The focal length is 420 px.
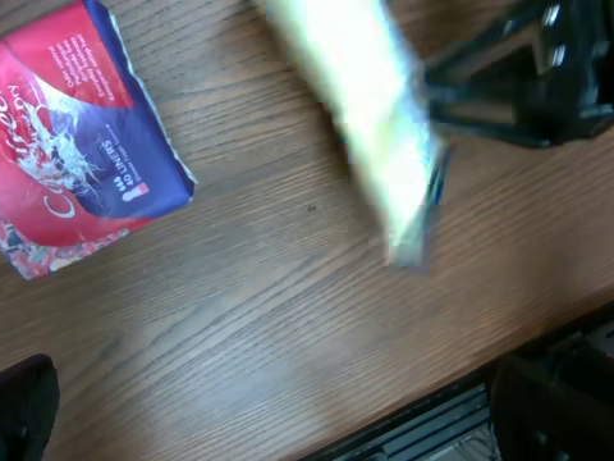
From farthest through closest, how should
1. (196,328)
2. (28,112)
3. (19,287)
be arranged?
(196,328) > (19,287) > (28,112)

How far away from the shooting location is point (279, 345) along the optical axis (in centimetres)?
37.8

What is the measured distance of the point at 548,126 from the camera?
27.1 centimetres

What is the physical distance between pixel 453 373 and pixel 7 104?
46.2cm

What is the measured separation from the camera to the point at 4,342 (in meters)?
0.294

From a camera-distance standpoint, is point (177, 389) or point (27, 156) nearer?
point (27, 156)

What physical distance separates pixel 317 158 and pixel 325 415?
0.255 meters

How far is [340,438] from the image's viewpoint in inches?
17.00

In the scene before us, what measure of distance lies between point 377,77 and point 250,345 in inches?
9.54

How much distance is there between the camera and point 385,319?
0.411m

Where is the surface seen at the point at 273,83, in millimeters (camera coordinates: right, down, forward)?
(-26, -112, 316)

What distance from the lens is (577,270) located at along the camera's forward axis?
48.2 centimetres

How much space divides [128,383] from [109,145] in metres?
0.209

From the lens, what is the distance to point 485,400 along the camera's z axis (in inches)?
3.67

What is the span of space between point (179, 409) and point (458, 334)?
289 mm

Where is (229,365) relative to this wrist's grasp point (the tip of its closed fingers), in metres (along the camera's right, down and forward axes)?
(-0.059, 0.086, 0.271)

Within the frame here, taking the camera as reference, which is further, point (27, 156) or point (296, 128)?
point (296, 128)

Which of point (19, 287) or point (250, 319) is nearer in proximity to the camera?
point (19, 287)

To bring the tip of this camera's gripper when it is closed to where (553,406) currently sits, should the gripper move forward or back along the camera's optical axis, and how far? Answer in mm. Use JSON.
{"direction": "back", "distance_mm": 17}

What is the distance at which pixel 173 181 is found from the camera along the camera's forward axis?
0.841 ft

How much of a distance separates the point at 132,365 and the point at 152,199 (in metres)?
0.163

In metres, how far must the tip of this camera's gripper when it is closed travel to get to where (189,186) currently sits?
0.196

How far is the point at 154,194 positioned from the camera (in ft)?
0.828

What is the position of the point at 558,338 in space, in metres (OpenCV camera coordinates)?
(0.277, 0.120, 0.485)

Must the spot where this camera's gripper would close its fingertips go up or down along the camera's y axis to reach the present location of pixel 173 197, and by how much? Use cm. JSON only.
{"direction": "up", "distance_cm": 5.5}

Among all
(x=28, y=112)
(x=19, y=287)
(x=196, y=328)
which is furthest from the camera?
(x=196, y=328)

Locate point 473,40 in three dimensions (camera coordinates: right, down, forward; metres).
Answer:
(0.093, -0.106, 0.241)
